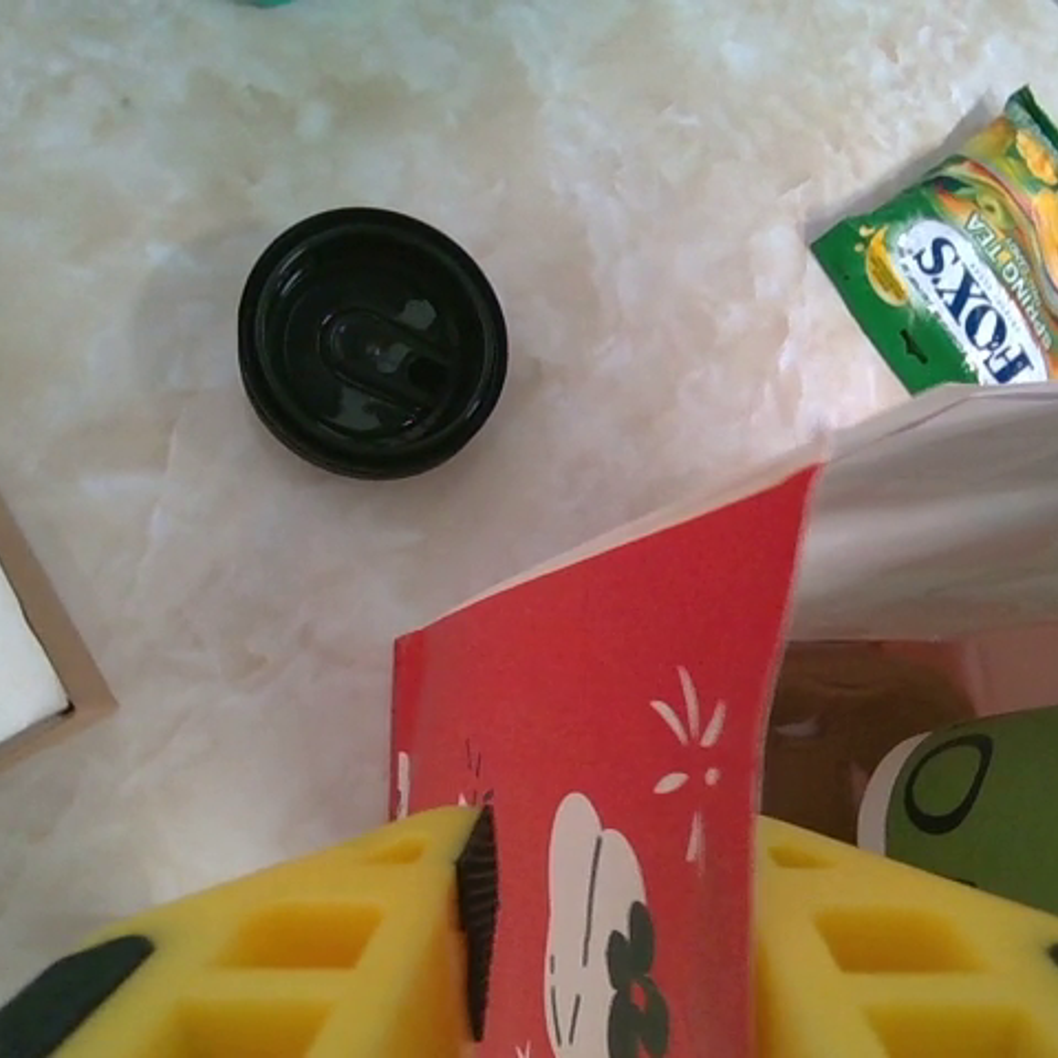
(1) Which side of the lid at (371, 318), left or right from the camera's view, can a gripper come in from sideways with no risk of bumping the green packet at (997, 274)?
Solution: Left.
(2) Sweeping your eyes across this photo in one direction, from which side, left or right, should you start so that the lid is seen before the green packet at (997, 274)?
Solution: Left.
